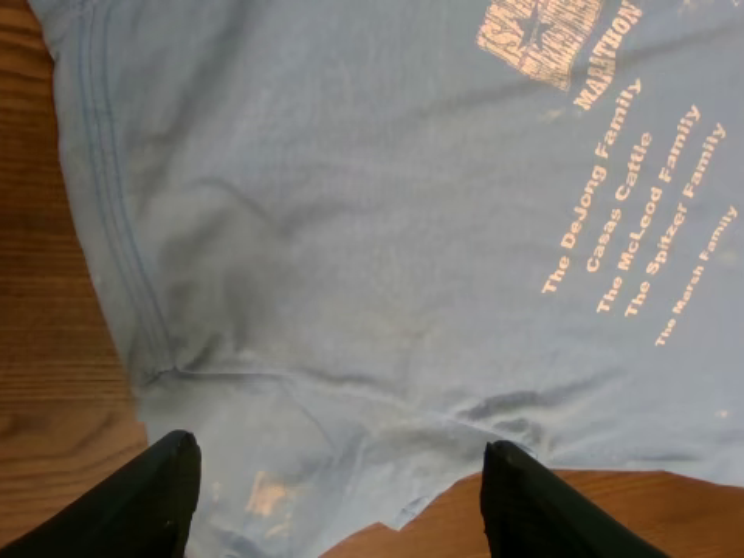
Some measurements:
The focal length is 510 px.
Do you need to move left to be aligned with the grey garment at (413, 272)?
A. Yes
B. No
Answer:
B
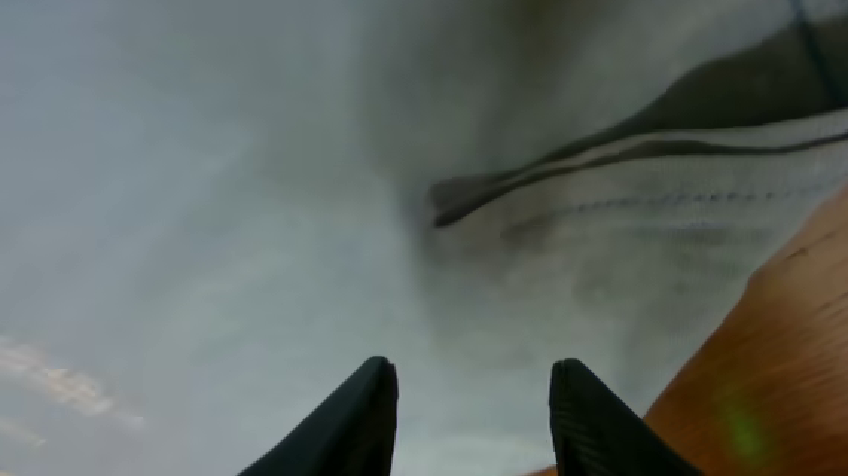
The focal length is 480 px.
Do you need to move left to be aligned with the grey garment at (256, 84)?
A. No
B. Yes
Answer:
B
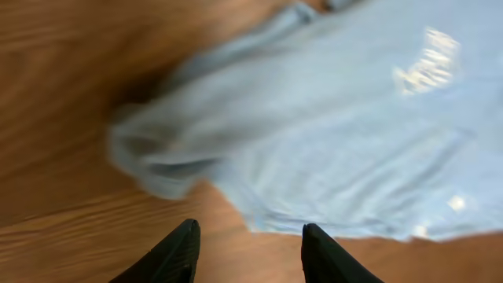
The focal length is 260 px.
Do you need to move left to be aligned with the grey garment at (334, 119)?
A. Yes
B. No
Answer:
B
